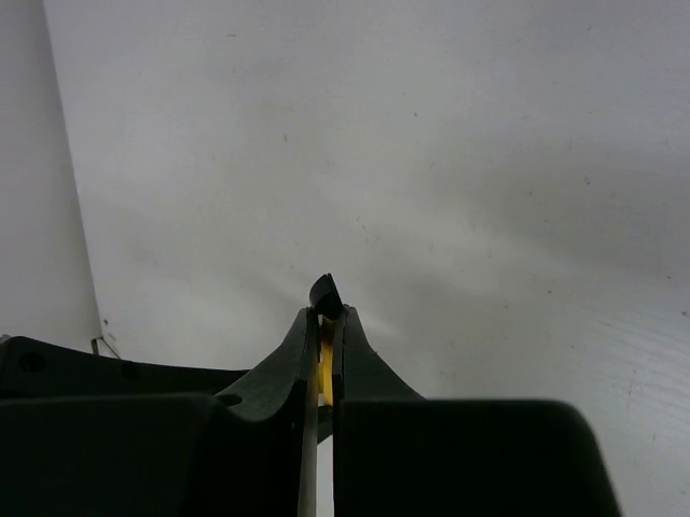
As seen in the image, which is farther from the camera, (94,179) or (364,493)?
(94,179)

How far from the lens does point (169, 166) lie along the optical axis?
37.9 centimetres

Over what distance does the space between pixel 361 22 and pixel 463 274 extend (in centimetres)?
13.1

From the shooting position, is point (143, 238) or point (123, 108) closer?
point (123, 108)

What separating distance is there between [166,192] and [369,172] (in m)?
0.249

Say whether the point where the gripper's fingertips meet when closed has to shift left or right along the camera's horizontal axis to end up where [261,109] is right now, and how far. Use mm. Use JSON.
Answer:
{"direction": "left", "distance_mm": 50}

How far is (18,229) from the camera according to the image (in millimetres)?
589

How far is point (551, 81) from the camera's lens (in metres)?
0.155

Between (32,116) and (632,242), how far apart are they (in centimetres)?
69.5

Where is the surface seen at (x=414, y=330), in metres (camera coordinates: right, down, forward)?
(0.036, 0.037, 0.230)

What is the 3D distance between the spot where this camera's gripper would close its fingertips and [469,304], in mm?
83

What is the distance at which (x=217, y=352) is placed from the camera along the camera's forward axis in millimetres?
405

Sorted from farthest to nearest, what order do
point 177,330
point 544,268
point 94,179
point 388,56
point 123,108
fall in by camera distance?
point 94,179, point 177,330, point 123,108, point 388,56, point 544,268

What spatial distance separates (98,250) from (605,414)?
0.615 m

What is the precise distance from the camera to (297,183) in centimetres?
26.6

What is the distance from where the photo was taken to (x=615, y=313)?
6.29 inches

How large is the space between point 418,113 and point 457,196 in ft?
0.139

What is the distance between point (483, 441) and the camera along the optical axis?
31mm

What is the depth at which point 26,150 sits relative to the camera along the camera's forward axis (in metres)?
0.570

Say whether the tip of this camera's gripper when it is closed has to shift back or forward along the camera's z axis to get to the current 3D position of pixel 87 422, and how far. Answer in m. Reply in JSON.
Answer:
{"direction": "back", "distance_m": 0.117}

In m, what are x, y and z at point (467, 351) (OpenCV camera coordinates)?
(0.059, 0.045, 0.210)

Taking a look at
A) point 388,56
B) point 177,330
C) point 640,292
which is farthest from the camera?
point 177,330

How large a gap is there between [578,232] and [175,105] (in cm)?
31.6

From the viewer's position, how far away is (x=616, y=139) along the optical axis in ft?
0.479

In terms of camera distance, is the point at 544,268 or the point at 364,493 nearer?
the point at 364,493

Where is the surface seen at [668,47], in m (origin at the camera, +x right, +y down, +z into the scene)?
(0.100, -0.066, 0.131)

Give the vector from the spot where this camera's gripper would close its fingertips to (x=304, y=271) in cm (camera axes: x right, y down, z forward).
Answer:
(-2.3, -1.2, 13.4)
